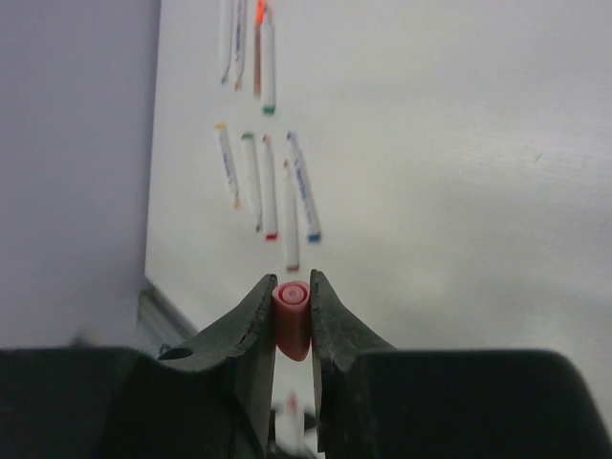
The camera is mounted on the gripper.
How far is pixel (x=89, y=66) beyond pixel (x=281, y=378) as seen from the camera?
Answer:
How much farther pixel (x=89, y=66) is than pixel (x=281, y=378) from the camera: 7.0in.
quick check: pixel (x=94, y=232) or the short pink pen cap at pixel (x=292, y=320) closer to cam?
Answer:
In the depth comparison of pixel (x=94, y=232) and the short pink pen cap at pixel (x=292, y=320), the closer one is the short pink pen cap at pixel (x=292, y=320).
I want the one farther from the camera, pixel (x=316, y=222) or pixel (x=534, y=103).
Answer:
Between pixel (x=316, y=222) and pixel (x=534, y=103), the more distant from the lens is pixel (x=316, y=222).
